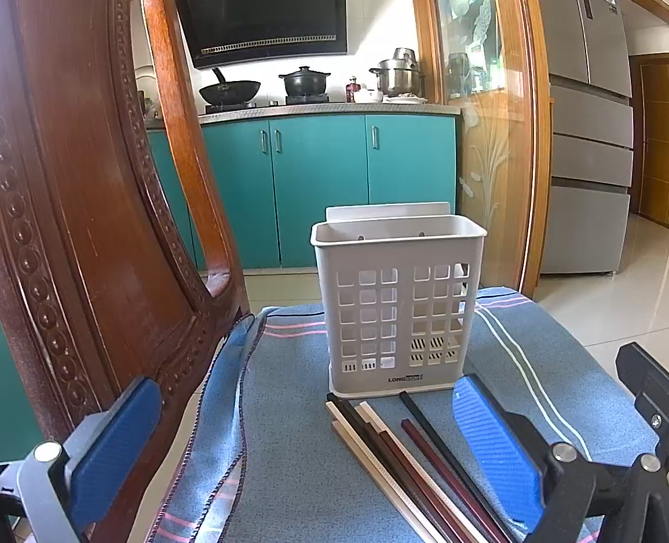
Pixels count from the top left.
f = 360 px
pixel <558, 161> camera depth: 131.9 centimeters.
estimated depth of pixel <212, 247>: 36.3 centimeters.
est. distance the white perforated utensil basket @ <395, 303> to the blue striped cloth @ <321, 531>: 18.0 centimeters.
